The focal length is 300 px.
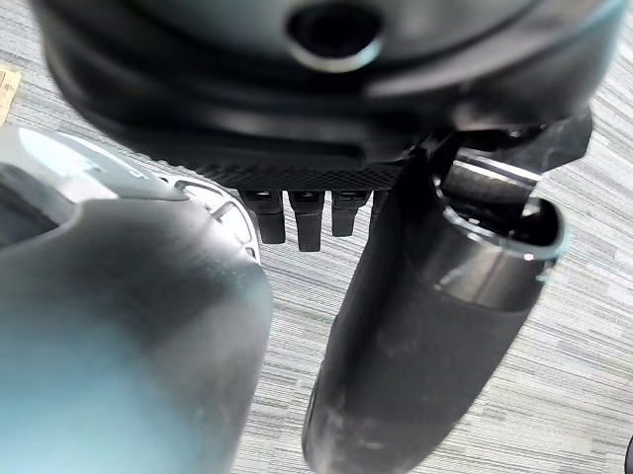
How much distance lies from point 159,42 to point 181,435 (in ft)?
0.345

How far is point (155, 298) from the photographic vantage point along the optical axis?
111 mm

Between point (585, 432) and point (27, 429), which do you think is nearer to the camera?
point (27, 429)

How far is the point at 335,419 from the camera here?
0.261ft

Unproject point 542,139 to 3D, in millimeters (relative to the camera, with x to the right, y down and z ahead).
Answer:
(40, -20, 56)

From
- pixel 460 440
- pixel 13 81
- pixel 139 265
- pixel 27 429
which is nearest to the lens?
pixel 27 429

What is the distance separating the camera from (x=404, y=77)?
0.048 meters

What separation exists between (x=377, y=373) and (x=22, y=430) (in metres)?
0.080

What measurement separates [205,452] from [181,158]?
98 millimetres

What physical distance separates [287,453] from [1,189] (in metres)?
0.681

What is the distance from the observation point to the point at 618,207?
77.8cm

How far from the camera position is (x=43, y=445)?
0.066m

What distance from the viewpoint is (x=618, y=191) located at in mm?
772

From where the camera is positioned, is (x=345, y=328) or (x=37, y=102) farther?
(x=37, y=102)

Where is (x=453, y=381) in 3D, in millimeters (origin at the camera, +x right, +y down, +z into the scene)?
(26, 28, 63)

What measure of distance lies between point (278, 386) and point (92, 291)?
1.875ft

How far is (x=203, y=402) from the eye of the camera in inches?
4.17

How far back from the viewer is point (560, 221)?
0.058 meters

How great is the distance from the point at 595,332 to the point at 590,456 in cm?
38.1

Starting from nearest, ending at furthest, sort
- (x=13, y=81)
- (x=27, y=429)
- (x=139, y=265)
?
(x=27, y=429), (x=139, y=265), (x=13, y=81)

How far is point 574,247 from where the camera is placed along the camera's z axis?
2.443ft

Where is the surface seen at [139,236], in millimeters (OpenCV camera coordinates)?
(-84, -6, 133)

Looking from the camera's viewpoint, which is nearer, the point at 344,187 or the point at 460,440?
the point at 344,187
